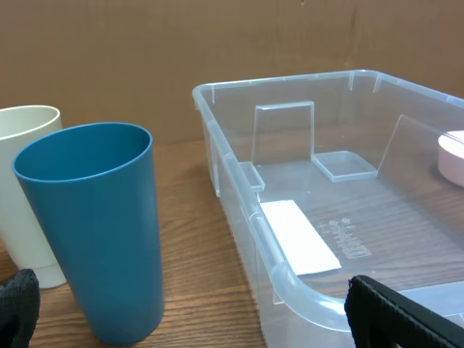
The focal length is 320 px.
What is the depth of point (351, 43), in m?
0.579
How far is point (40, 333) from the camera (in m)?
0.276
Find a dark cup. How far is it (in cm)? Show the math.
Position in the image: (85, 167)
Edges: (70, 129), (161, 316)
Apparent size = sqrt((161 - 70)**2 + (316 - 129)**2) = 208 px
Real size ~ 17.4 cm
Depth = focal length * real size / apparent size = 320 * 17.4 / 208 = 26.8 cm
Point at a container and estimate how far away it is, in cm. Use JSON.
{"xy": [345, 208], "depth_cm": 40.0}
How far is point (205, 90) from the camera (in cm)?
43.4
